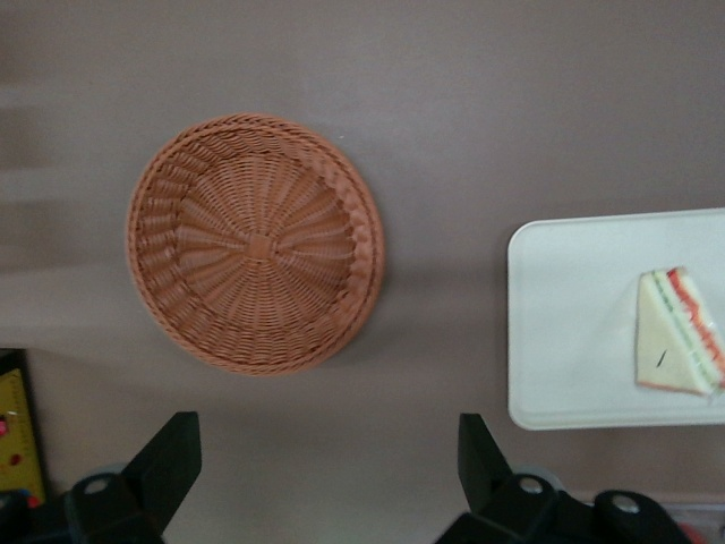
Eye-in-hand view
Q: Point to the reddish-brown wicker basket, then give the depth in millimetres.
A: column 255, row 240, 524 millimeters
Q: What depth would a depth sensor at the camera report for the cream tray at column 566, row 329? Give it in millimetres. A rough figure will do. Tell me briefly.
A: 536 millimeters from the camera.
